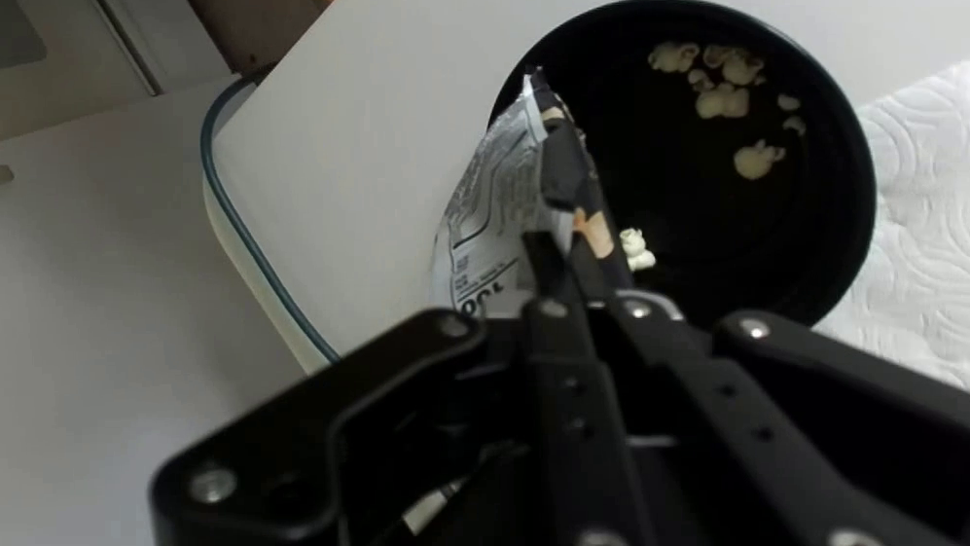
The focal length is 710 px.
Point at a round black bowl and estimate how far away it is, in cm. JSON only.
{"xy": [760, 241], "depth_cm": 37.1}
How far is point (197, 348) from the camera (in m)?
1.149
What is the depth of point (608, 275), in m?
0.145
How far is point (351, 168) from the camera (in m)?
0.514
